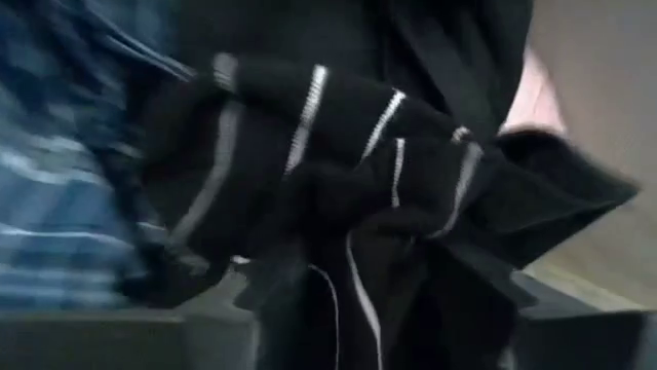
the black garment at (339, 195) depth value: 0.10 meters.
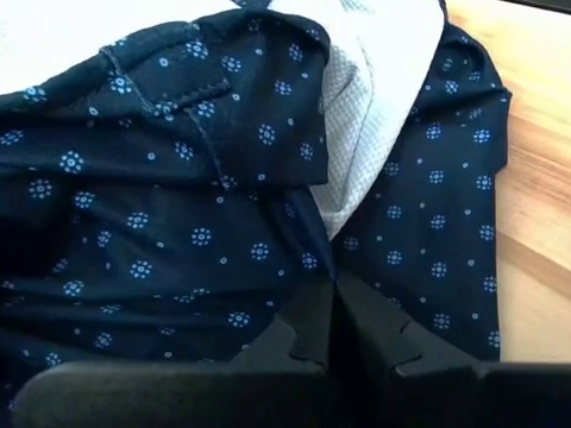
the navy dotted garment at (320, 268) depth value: 0.10 meters.
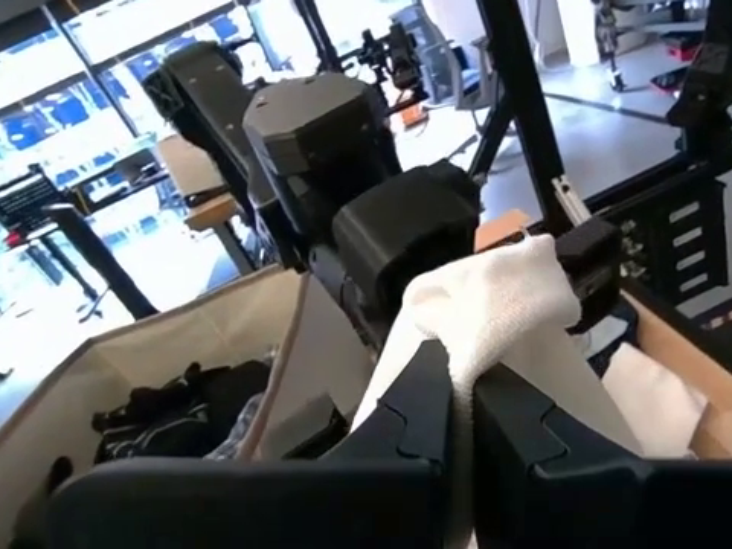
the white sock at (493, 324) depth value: 0.09 meters.
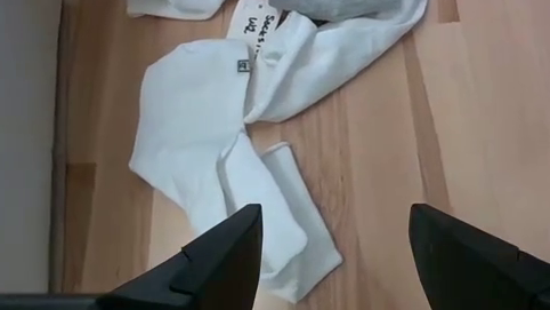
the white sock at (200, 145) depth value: 0.25 meters.
